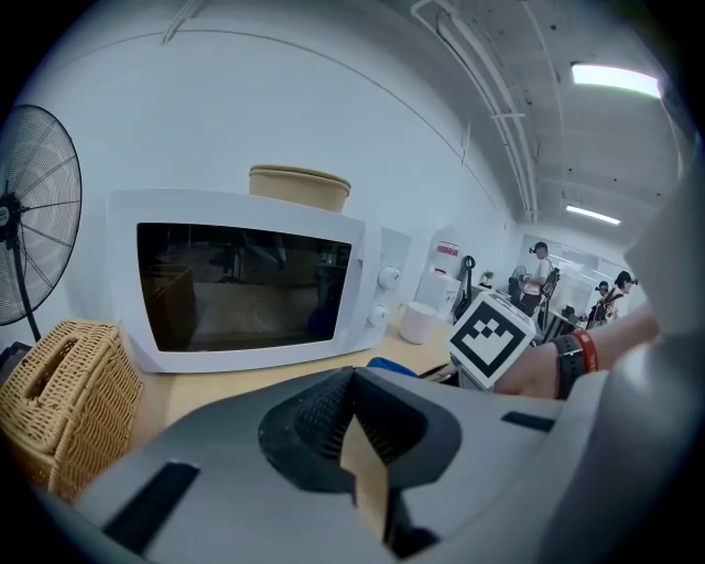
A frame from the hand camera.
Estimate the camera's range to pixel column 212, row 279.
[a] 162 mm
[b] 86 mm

[a] 162 mm

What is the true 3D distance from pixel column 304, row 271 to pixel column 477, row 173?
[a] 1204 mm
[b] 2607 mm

[b] 2607 mm

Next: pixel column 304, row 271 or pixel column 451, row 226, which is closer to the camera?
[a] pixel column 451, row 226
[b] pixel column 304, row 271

[b] pixel column 304, row 271

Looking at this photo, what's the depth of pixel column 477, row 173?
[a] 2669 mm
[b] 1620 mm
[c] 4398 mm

[b] 1620 mm

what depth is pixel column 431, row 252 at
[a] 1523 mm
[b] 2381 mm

[a] 1523 mm

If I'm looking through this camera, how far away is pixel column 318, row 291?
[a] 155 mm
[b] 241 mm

[b] 241 mm

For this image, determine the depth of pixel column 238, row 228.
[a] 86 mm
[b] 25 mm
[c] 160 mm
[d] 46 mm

[c] 160 mm

